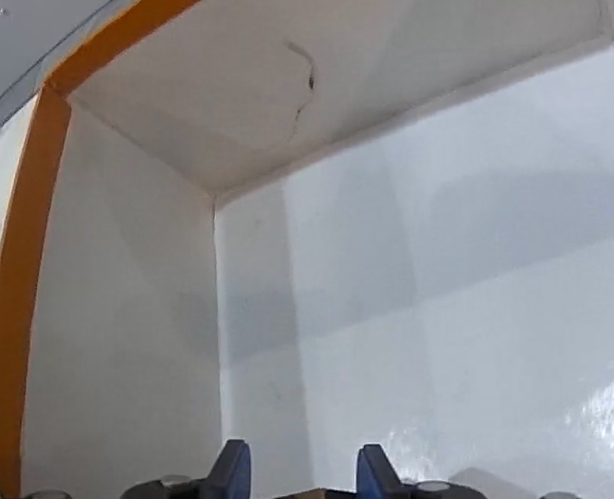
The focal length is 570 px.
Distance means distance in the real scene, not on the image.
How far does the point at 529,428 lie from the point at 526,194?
9.0 centimetres

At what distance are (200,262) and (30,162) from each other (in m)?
0.100

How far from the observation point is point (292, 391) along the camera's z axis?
0.236 metres

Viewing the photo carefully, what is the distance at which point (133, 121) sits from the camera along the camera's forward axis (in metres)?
0.244

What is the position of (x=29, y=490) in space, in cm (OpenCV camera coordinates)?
(-8.4, 7.0, 15.1)

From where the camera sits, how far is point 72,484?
16.6cm

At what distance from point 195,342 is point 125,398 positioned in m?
0.054

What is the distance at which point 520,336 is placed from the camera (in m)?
0.195

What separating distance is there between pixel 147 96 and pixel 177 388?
12.1cm

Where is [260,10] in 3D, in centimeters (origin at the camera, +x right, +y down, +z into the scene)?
(-1.7, -8.8, 20.2)

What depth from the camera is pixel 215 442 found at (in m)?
0.238

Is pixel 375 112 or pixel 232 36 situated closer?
pixel 232 36

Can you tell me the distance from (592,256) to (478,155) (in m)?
0.066

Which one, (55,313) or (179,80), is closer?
(55,313)

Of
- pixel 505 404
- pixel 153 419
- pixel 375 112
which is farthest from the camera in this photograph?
pixel 375 112

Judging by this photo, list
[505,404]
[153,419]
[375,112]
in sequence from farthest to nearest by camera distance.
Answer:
[375,112]
[153,419]
[505,404]

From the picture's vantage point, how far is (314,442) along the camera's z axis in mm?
220

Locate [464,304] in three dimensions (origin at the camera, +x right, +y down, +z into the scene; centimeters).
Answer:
(5.9, 2.0, 21.2)

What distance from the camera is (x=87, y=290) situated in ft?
0.678

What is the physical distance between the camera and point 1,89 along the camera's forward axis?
1.820 meters

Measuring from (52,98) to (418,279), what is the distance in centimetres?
16.5

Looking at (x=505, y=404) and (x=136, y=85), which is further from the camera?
(x=136, y=85)

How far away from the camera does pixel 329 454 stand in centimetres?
21.4
